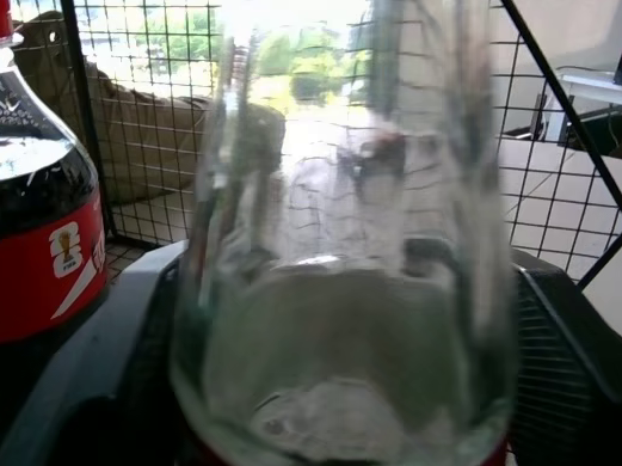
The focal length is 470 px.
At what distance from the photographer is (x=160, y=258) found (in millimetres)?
76

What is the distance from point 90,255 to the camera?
153 millimetres

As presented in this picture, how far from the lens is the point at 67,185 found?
14.1cm

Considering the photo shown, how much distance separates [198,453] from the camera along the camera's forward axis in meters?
0.064

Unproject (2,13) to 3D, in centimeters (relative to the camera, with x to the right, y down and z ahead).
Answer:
(-8.4, -6.0, 12.2)

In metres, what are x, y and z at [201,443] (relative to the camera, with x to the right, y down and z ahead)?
(-0.015, 0.028, 0.063)

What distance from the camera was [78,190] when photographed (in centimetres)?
14.5

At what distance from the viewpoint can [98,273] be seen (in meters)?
0.160

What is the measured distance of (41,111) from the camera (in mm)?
145

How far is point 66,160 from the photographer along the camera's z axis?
14.3cm

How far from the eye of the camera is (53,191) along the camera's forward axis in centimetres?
13.6

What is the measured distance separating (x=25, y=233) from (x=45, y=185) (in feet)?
0.049

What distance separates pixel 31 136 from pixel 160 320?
10.2 centimetres

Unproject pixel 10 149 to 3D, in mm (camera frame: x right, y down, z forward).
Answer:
(-86, -24, 130)
